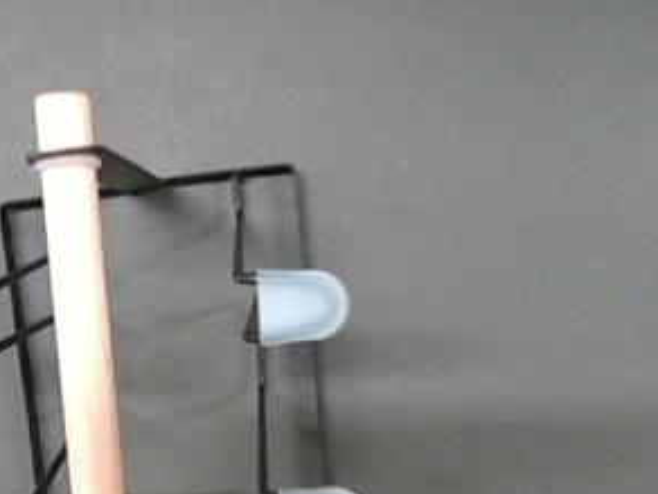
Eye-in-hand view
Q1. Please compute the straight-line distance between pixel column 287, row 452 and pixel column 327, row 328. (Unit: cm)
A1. Around 15.5 centimeters.

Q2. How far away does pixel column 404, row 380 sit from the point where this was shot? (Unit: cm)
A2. Around 39.3 centimeters.

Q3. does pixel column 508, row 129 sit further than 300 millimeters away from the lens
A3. yes

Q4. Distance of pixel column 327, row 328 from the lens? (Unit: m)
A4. Pixel column 327, row 328 sits about 0.251 meters away.

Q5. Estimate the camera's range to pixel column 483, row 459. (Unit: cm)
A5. Maybe 39.5 centimeters.

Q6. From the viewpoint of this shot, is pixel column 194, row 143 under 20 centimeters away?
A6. no

